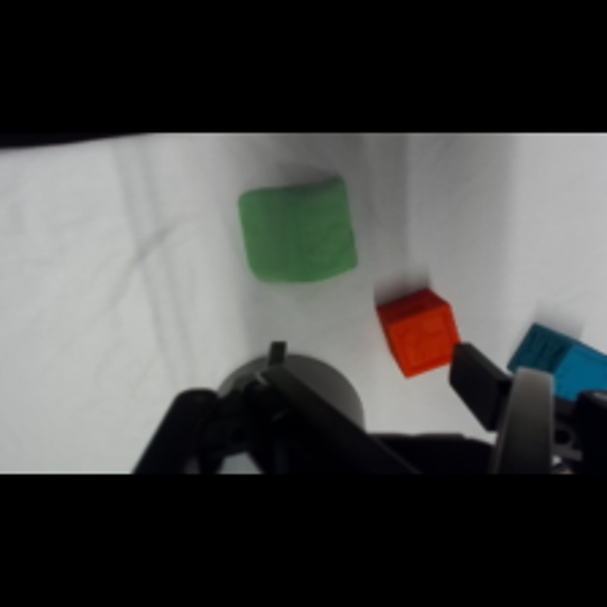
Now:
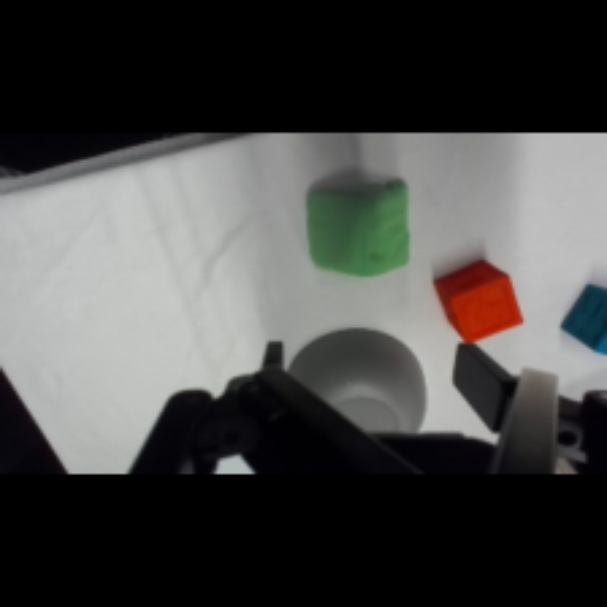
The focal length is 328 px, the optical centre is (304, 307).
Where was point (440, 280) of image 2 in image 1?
[382, 306]
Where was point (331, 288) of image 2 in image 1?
[266, 306]
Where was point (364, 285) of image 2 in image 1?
[302, 306]
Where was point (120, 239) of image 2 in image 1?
[27, 231]
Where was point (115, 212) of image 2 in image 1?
[23, 199]
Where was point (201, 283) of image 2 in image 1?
[119, 288]
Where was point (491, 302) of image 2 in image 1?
[432, 332]
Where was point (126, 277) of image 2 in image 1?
[30, 275]
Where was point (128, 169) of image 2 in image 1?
[43, 153]
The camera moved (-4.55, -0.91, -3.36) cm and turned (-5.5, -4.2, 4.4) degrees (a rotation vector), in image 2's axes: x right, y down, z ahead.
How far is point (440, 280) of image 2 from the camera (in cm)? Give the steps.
Same point in image 1: (382, 306)
Lens distortion: small
With the camera's turn undone = (382, 306) rotated by (5.5, 4.2, -4.4) degrees = (407, 267)
Shift in x = 407 - 440 = -33 px
Pixels from centre = 407 - 304 = 103 px
Depth = (focal length * move right - pixels from centre * move ahead) / shift = (328 * (-4.55) - 103 * (-3.36)) / (-33) = (-1492.4 - (-346.08)) / (-33) = -1146.32 / (-33) = 34.7 cm
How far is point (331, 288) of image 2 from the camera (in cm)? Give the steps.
Same point in image 1: (266, 306)
Lens distortion: small
With the camera's turn undone = (266, 306) rotated by (5.5, 4.2, -4.4) degrees = (289, 277)
Shift in x = 289 - 331 = -42 px
Pixels from centre = 289 - 304 = -15 px
Depth = (focal length * move right - pixels from centre * move ahead) / shift = (328 * (-4.55) - (-15) * (-3.36)) / (-42) = (-1492.4 - 50.4) / (-42) = -1542.8 / (-42) = 36.7 cm
